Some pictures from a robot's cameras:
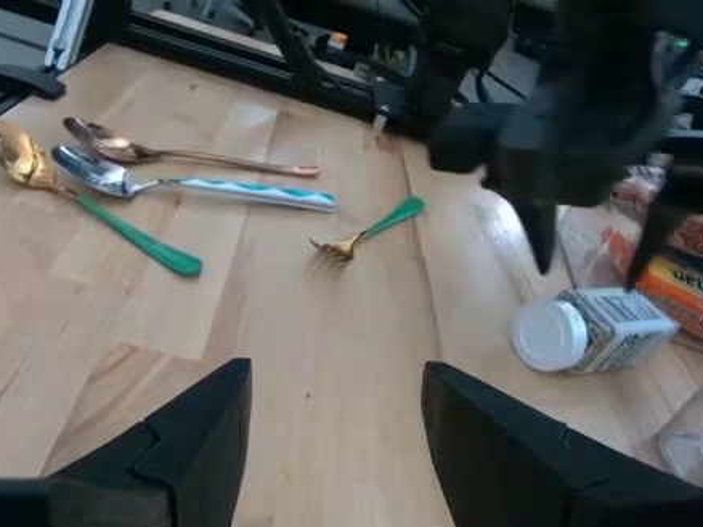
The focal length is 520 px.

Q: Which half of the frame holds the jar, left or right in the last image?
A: Right.
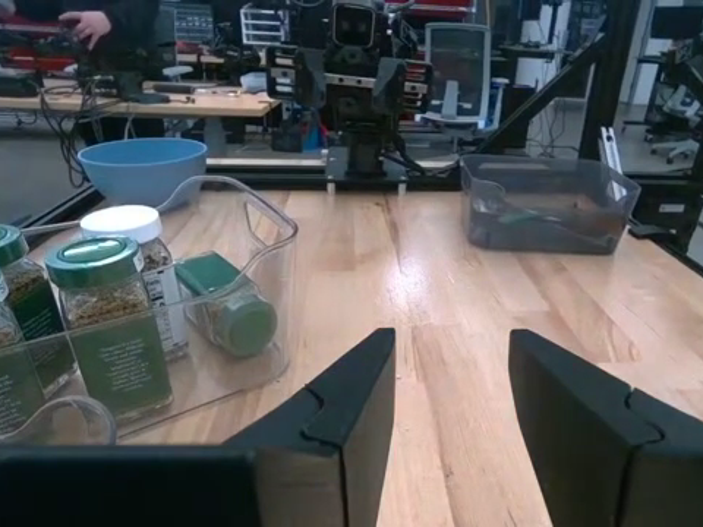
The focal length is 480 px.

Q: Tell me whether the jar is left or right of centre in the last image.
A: Left.
